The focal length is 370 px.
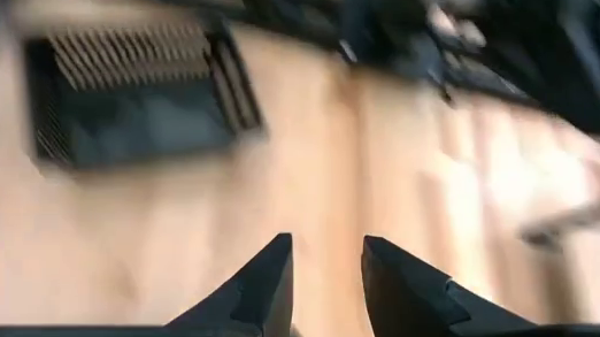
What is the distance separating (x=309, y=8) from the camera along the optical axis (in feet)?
1.364

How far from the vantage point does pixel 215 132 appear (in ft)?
1.090

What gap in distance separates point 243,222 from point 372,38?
0.251m

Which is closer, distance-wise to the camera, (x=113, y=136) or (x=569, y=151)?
(x=113, y=136)

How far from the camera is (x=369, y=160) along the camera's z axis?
374 mm

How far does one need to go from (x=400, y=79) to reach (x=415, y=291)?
0.399 metres

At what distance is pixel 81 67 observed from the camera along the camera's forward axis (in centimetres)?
29.8

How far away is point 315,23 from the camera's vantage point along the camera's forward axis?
0.405 metres

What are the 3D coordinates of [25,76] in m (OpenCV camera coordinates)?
(-0.187, -0.063, 0.253)

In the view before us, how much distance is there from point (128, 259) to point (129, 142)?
97 mm

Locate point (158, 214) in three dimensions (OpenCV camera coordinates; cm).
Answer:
(-11.1, 3.6, 28.9)

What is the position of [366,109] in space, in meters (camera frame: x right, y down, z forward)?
(0.070, -0.062, 0.400)

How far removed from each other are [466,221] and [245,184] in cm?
22.8

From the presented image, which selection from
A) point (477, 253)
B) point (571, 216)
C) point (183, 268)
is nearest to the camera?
point (183, 268)

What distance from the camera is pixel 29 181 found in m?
0.271

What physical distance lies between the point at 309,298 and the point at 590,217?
1.079 ft

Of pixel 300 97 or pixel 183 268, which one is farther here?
pixel 300 97

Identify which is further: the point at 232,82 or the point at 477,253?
the point at 477,253

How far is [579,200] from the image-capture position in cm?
44.5

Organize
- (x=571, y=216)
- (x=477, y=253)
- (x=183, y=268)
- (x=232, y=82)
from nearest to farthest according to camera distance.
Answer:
(x=183, y=268) → (x=232, y=82) → (x=477, y=253) → (x=571, y=216)

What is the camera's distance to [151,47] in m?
0.313

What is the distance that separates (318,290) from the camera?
0.303m

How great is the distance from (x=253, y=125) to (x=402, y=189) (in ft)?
0.545
